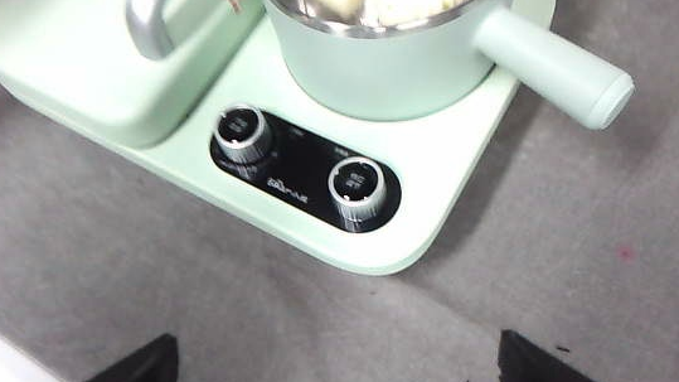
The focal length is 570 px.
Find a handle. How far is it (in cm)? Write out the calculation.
Location: (575, 78)
Edges: (481, 25), (622, 109)
Span in the image = sqrt((622 - 481)**2 + (109 - 25)**2) = 164 px
Real span ~ 8.4 cm
Distance = focal length * real span / span in the image = 570 * 8.4 / 164 = 29.2 cm
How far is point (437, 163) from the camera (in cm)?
35.0
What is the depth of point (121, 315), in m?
0.395
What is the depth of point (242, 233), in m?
0.409
